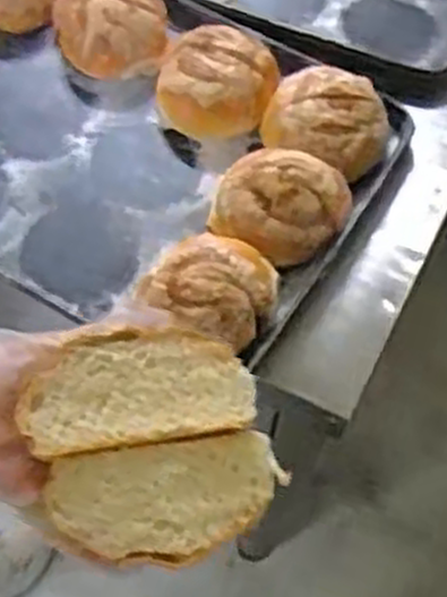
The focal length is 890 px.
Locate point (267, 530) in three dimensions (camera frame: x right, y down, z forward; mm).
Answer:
(69, 368, 1432)

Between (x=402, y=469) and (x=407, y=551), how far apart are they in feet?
0.47

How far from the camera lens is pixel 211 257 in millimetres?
786

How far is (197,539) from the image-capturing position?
18.80 inches

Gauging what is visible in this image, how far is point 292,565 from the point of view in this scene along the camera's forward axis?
141.4 cm

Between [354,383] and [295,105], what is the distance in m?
0.28

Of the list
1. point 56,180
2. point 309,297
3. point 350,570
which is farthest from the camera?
point 350,570

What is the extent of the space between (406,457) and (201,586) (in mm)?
399

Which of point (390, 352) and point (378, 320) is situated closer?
point (378, 320)

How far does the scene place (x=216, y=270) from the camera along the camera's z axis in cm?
77.7

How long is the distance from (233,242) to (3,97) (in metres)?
0.32

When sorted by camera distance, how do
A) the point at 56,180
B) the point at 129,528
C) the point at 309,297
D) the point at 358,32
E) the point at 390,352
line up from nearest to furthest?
the point at 129,528 → the point at 309,297 → the point at 56,180 → the point at 358,32 → the point at 390,352

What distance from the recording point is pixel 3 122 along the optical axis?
917mm

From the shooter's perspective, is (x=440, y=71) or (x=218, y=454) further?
(x=440, y=71)

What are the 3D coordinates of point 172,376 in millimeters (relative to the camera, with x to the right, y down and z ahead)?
(-28, 43, 491)

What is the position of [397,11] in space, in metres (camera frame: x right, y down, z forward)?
(0.198, -0.326, 1.016)

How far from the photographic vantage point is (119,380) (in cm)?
48.2

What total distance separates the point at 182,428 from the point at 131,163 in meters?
0.47

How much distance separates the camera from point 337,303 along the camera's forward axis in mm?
809

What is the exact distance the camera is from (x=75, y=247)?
857mm

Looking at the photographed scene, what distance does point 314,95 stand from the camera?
87.4 centimetres

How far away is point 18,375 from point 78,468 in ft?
0.22
